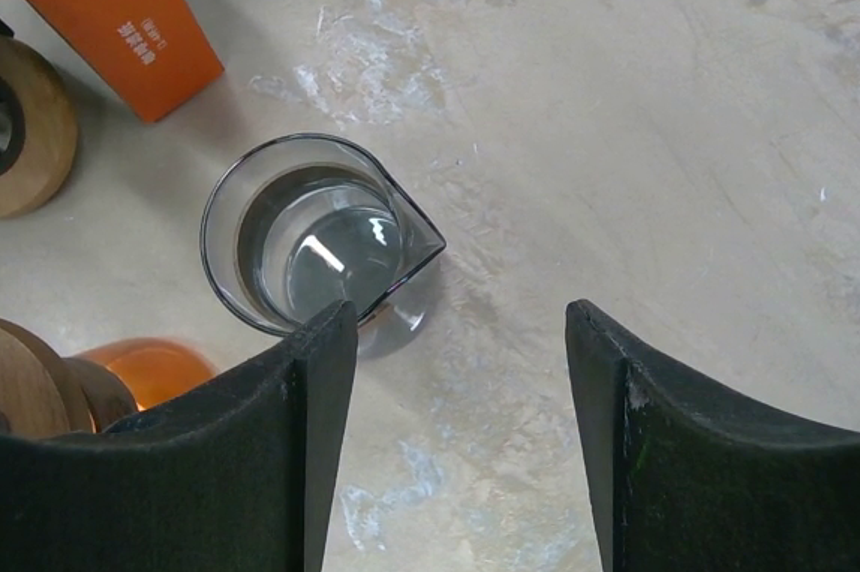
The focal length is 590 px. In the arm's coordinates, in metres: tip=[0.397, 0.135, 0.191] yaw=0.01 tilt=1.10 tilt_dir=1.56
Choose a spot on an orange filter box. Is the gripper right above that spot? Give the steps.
Orange filter box: pixel (114, 2)
Spot straight below the gripper: (452, 343)
Error right in the picture ≈ -0.148 m
Error up in the picture ≈ 0.140 m
Picture right, in the arm's axes = (cos(yaw), sin(yaw)) = (cos(0.01), sin(0.01)) = (1.000, 0.010)
Picture up, in the arm's axes = (-sin(yaw), cos(yaw)) = (-0.010, 1.000)
Move = error right × picture right + error up × picture up = -0.148 × (1.000, 0.010) + 0.140 × (-0.010, 1.000) = (-0.149, 0.139) m
New position = tip + move = (0.397, 0.135) + (-0.149, 0.139) = (0.248, 0.274) m
Distance to move = √((-0.149)² + 0.139²) = 0.204 m
Lined up (within 0.02 m)? 0.204 ≥ 0.02, so no
